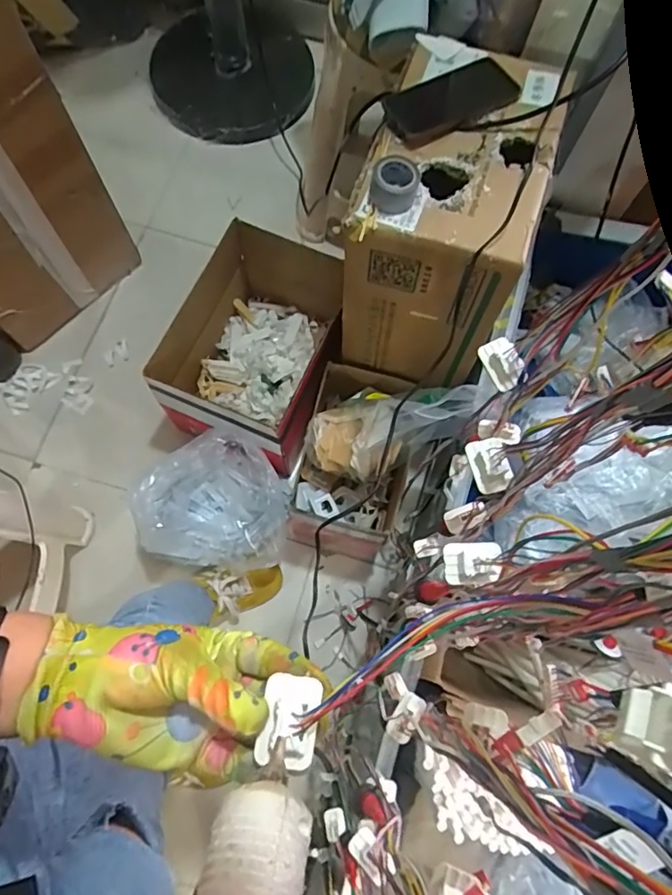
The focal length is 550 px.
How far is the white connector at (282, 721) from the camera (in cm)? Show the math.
Edges: (307, 676), (290, 772)
Physical span ≈ 4.8 cm
Apparent span = √((307 − 290)² + (772 − 676)²) = 97 px
Depth = focal length × physical span ÷ apparent span = 550 × 4.8 ÷ 97 = 27.2 cm
